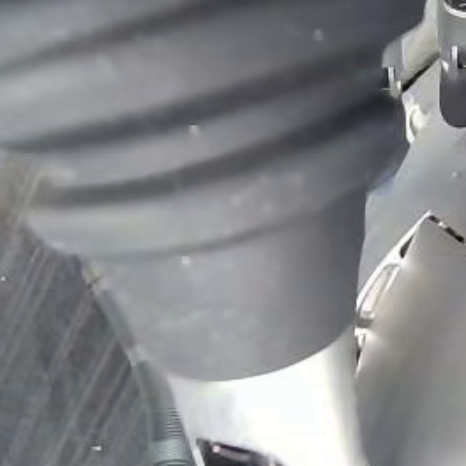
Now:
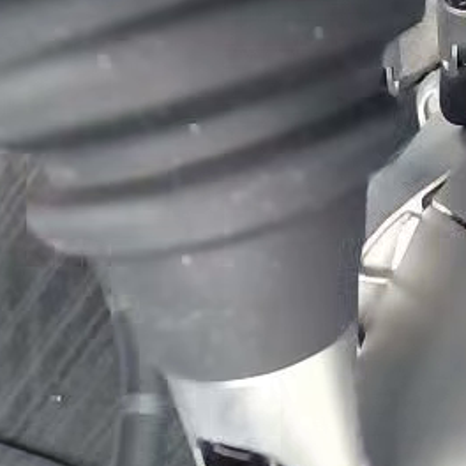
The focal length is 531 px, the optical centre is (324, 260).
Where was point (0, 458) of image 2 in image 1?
out of view
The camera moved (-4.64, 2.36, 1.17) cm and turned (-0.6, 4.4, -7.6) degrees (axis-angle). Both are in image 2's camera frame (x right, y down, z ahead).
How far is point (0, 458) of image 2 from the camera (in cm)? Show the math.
In image 1: out of view, so can't triangulate
Depth by eye ≈ 69.5 cm
